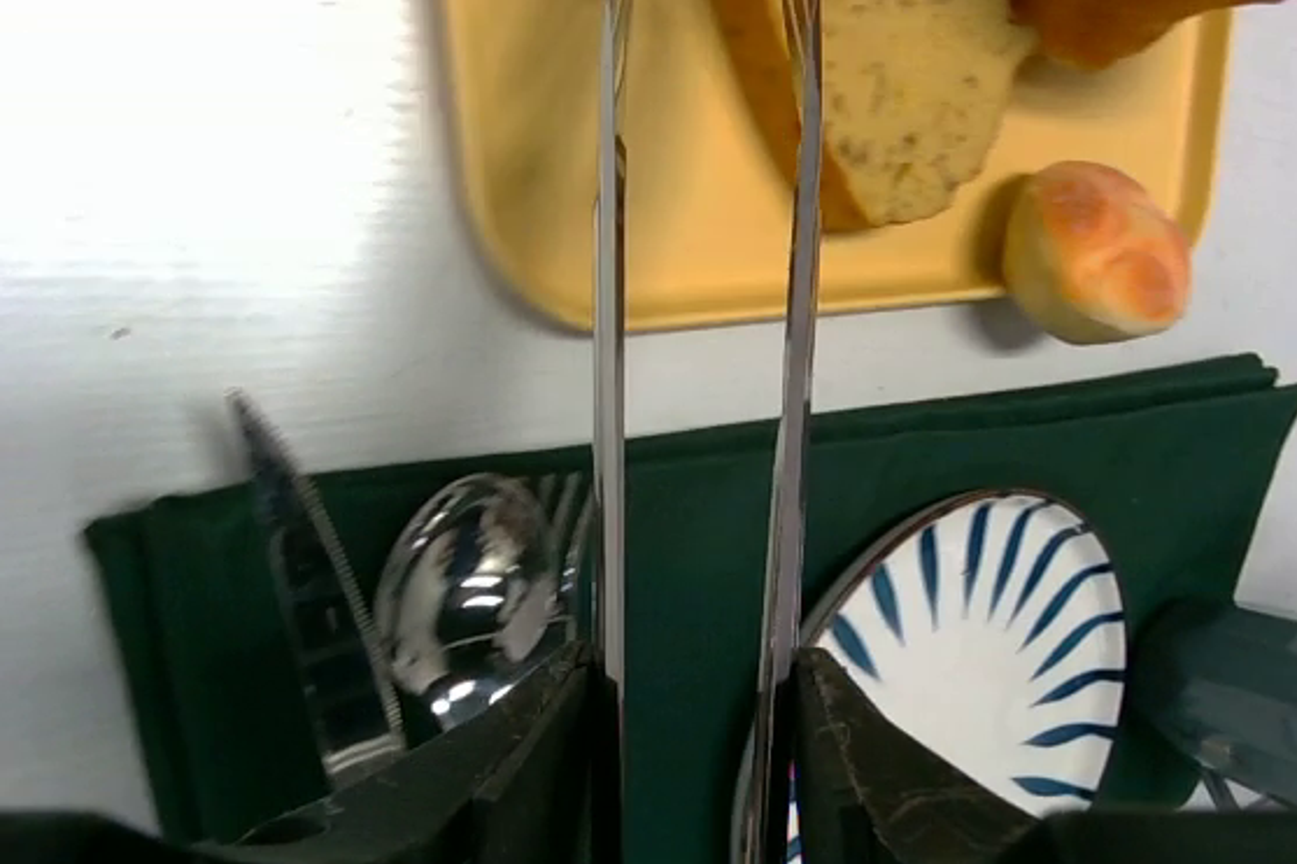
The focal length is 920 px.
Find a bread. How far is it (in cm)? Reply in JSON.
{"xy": [1095, 252], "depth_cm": 27.4}
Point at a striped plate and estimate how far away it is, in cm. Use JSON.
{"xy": [974, 625], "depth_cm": 33.4}
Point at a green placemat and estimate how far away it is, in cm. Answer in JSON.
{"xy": [1160, 455], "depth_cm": 36.5}
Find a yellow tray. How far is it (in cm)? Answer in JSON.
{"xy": [711, 203], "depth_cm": 24.1}
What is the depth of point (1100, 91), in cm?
32.2
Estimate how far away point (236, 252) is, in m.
0.182
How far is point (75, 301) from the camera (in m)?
0.169
